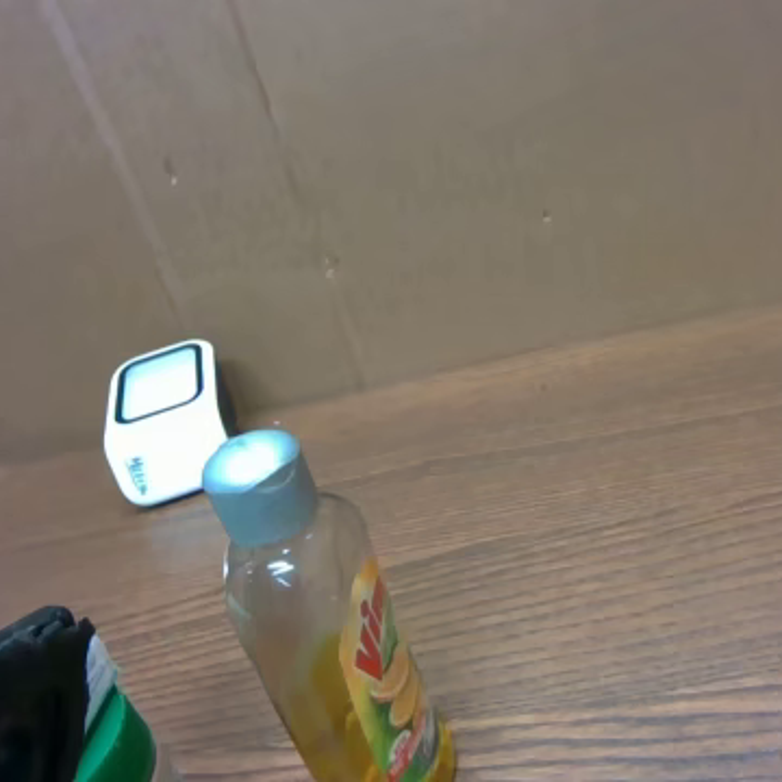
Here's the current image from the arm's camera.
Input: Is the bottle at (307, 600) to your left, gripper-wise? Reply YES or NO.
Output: YES
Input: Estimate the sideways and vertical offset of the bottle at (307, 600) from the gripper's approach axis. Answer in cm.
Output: 4.8 centimeters to the left, 8.0 centimeters down
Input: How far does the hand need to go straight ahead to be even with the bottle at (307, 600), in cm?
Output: 9.9 centimeters
